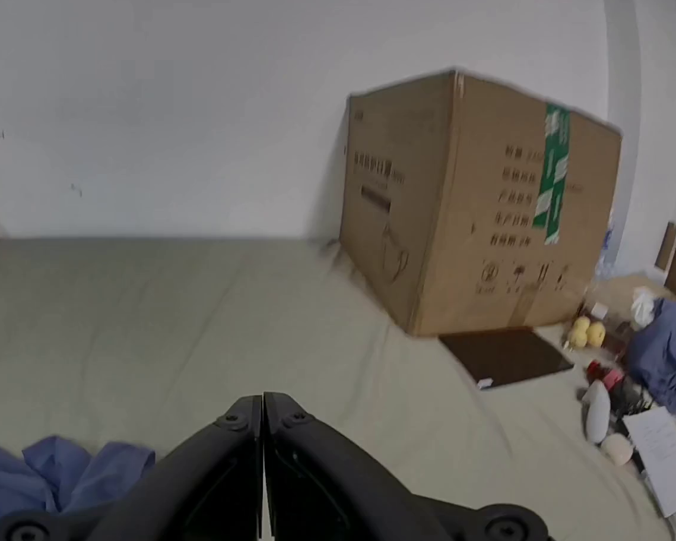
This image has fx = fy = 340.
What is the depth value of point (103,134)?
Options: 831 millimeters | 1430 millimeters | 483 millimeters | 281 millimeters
831 millimeters
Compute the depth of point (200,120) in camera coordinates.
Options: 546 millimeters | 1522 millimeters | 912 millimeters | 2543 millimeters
912 millimeters
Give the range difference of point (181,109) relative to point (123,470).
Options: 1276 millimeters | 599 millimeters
599 millimeters
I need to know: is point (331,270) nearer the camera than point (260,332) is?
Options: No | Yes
No
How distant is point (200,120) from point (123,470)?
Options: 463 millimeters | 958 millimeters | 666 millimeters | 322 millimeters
958 millimeters
